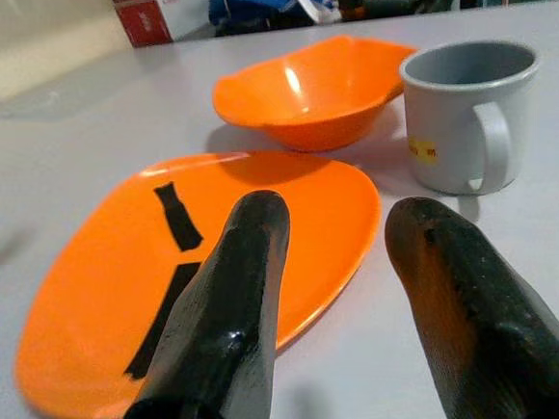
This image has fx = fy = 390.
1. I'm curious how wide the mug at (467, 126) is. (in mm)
Somewhere near 70 mm.
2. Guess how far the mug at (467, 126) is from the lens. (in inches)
Roughly 8.8 in from the viewpoint.
